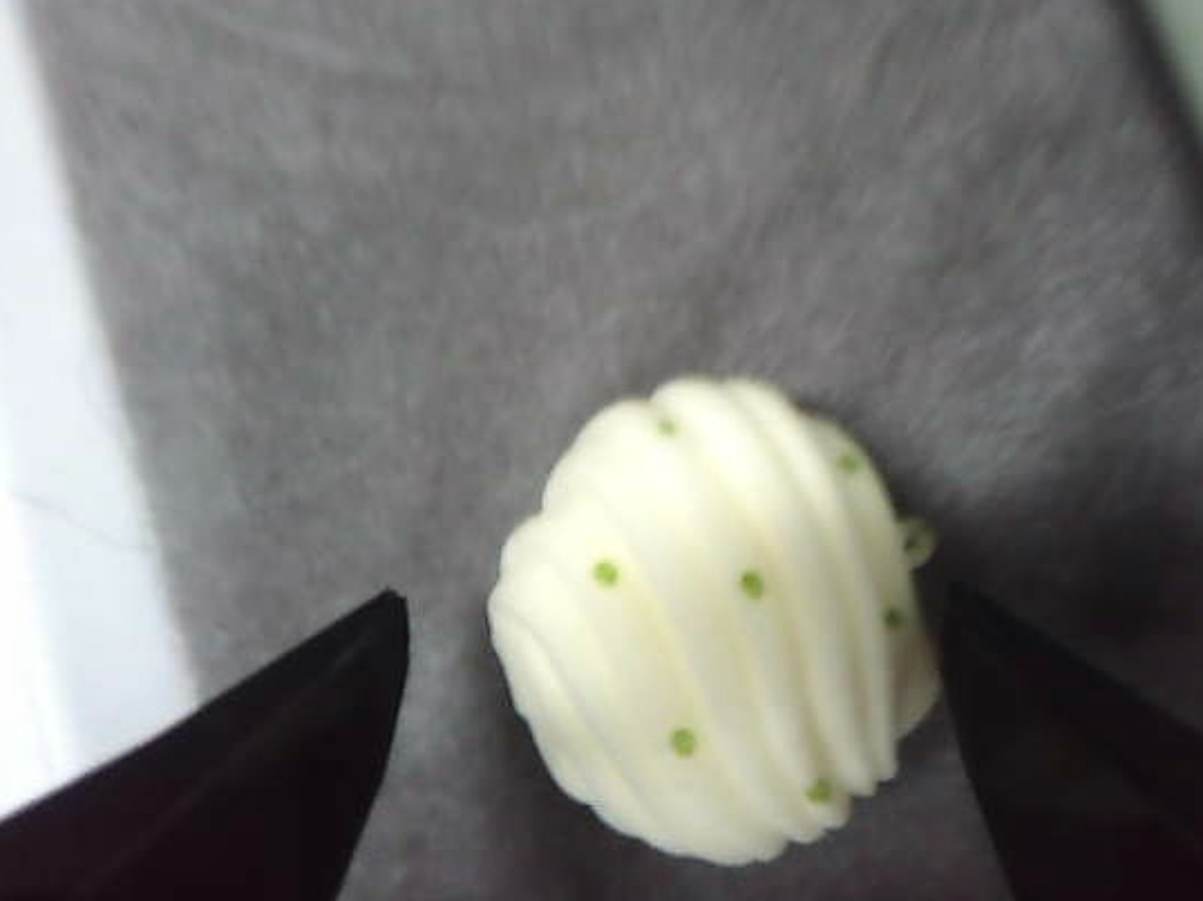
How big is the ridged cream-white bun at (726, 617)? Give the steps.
Real size ≈ 5.3 cm
Opposite edges: (600, 814), (845, 434)
Size in the image = √((845 − 600)² + (814 − 434)²) = 452 px
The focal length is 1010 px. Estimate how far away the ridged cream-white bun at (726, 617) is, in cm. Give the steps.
Depth = focal length × real size / size in the image = 1010 × 5.3 / 452 = 11.8 cm
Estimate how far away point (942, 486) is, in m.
0.140
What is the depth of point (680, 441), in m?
0.117
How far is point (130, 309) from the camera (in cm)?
14.0
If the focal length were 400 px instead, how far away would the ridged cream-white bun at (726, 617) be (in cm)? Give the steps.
Depth = focal length × real size / size in the image = 400 × 5.3 / 452 = 4.7 cm
